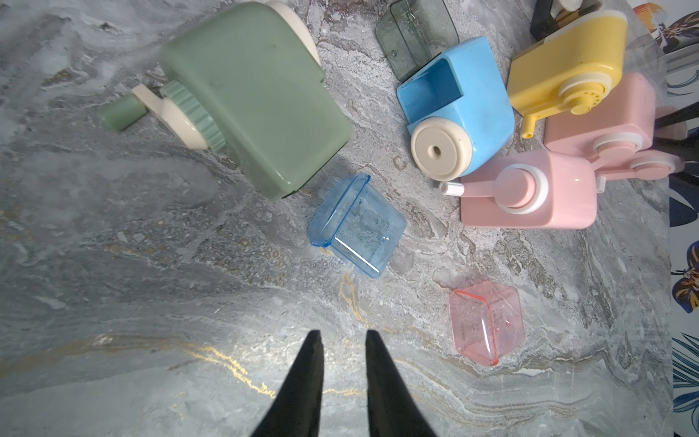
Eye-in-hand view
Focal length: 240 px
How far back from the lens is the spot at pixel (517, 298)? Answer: 0.255 m.
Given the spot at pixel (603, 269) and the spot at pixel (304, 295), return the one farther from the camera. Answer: The spot at pixel (603, 269).
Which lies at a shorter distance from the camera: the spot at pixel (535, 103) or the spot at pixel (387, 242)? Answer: The spot at pixel (387, 242).
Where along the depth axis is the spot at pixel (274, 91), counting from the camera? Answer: 0.113 m.
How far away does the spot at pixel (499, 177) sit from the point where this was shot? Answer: 0.187 m.
